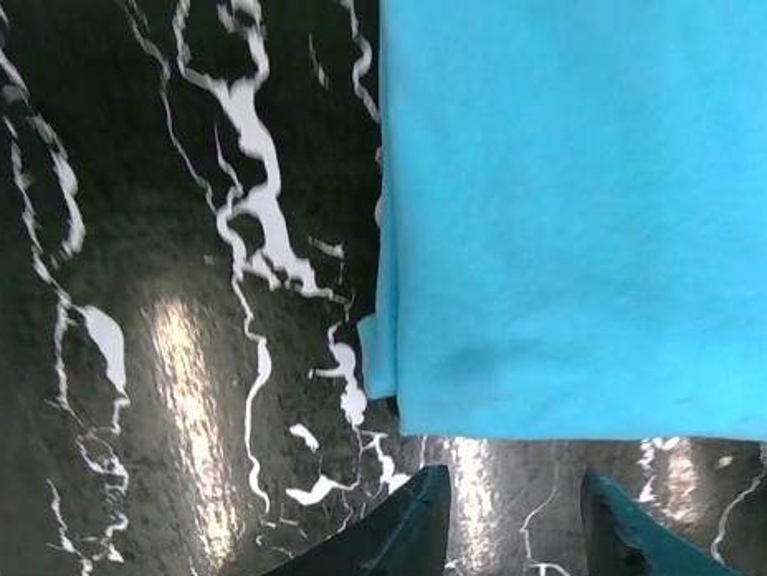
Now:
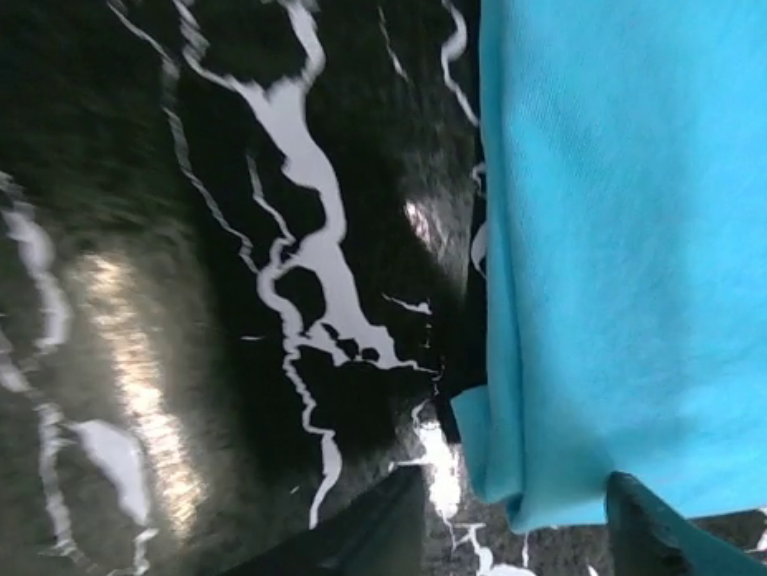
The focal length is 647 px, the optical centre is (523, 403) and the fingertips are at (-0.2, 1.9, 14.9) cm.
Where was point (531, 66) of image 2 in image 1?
[399, 74]
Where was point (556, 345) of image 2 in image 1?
[418, 272]
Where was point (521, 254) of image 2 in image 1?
[399, 207]
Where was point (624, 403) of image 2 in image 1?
[474, 324]
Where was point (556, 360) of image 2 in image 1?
[420, 287]
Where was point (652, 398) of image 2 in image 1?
[497, 322]
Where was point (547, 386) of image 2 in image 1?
[412, 303]
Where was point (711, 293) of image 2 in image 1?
[542, 243]
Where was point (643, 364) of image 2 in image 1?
[491, 295]
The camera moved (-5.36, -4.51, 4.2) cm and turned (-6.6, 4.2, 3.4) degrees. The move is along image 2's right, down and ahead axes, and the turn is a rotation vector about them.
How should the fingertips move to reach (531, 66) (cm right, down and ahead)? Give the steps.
Match in image 1: (399, 74)
Lens distortion: small
With the camera's turn undone = (399, 74) rotated by (6.6, -4.2, -3.4) degrees = (315, -23)
Shift in x = 315 - 531 = -216 px
Pixels from centre = 315 - 523 = -208 px
Depth = (focal length · move right - pixels from centre · move ahead) / shift = (647 · (-5.36) - (-208) · 4.2) / (-216) = (-3467.92 - (-873.6)) / (-216) = -2594.32 / (-216) = 12.0 cm
Right of the camera = (x - centre x) · depth / focal length = (531 - 523) · 12.0 / 647 = 0.1 cm
Down from the camera = (y - centre y) · depth / focal length = (66 - 403) · 12.0 / 647 = -6.3 cm
Offset = (right, down, depth) - fingertips = (0.1, -6.3, 12.0) - (-0.2, 1.9, 14.9) = (0.3, -8.2, -2.9) cm
Between the fingers? no
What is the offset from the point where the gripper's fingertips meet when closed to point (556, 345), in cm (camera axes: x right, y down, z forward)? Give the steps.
Match in image 1: (418, 272)
Lens distortion: small
With the camera's turn undone = (418, 272) rotated by (6.6, -4.2, -3.4) degrees = (354, 198)
Shift in x = 354 - 556 = -202 px
Pixels from centre = 354 - 523 = -169 px
Depth = (focal length · move right - pixels from centre · move ahead) / shift = (647 · (-5.36) - (-169) · 4.2) / (-202) = (-3467.92 - (-709.8)) / (-202) = -2758.12 / (-202) = 13.7 cm
Right of the camera = (x - centre x) · depth / focal length = (556 - 523) · 13.7 / 647 = 0.7 cm
Down from the camera = (y - centre y) · depth / focal length = (345 - 403) · 13.7 / 647 = -1.2 cm
Offset = (right, down, depth) - fingertips = (0.7, -1.2, 13.7) - (-0.2, 1.9, 14.9) = (0.9, -3.1, -1.2) cm
Between the fingers? no
